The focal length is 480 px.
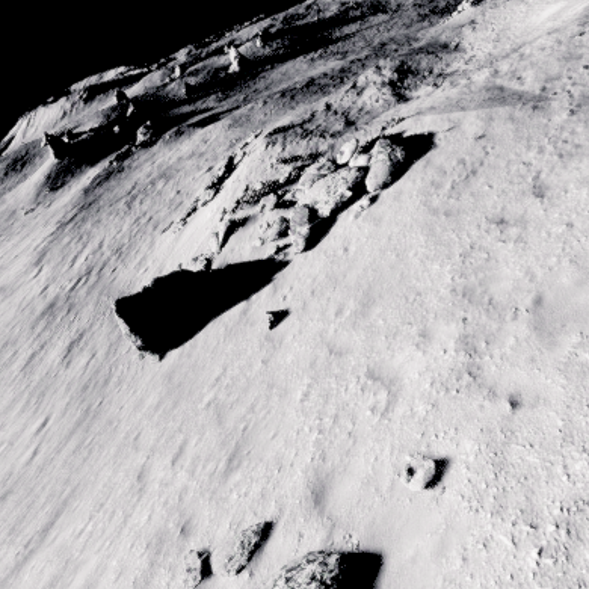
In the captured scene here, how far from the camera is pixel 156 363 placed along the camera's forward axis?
53.0 feet

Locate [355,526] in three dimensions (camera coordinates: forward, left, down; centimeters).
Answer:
(647, -80, 296)

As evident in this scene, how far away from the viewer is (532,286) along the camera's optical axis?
7.76 metres

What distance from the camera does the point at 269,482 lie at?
8350mm

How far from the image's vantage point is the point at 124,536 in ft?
31.9

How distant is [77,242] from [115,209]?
4.42 metres

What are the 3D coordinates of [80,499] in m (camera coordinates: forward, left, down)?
(12.47, 5.22, 4.96)

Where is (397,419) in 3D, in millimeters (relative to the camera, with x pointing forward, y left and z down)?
(7444, -1577, 1859)

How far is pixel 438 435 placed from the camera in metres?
6.67

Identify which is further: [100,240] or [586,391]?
[100,240]

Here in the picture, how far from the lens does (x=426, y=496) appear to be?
611cm

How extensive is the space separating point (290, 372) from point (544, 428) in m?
5.66

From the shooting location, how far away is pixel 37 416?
1941 cm

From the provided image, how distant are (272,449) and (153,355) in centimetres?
877

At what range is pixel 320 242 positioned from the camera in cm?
1434

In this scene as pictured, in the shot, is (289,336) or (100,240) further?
(100,240)

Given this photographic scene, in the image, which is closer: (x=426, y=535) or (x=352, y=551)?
(x=426, y=535)

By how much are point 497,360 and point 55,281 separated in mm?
32666

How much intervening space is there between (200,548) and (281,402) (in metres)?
2.92

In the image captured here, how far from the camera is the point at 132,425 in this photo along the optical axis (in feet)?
45.5

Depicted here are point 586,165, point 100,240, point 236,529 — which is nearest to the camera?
point 236,529

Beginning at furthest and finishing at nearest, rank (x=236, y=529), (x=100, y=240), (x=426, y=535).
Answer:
(x=100, y=240)
(x=236, y=529)
(x=426, y=535)

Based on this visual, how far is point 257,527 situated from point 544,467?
13.8 ft
